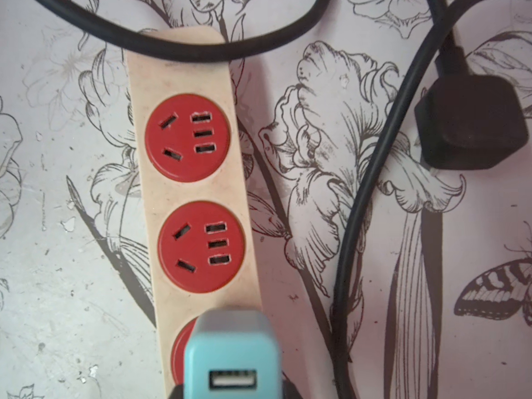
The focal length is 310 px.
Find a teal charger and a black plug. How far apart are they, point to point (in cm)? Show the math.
Teal charger: at (232, 374), depth ≈ 8.1 cm
Black plug: at (470, 113), depth ≈ 12.7 cm
Difference in the image plane ≈ 12.6 cm
Depth difference = 12.7 - 8.1 = 4.6 cm
Straight-line distance = √(difference in the image plane² + depth difference²) = √(12.6² + 4.6²) = 13.4 cm
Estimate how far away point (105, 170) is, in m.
0.165
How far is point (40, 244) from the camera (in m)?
0.163
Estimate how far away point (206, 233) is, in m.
0.131
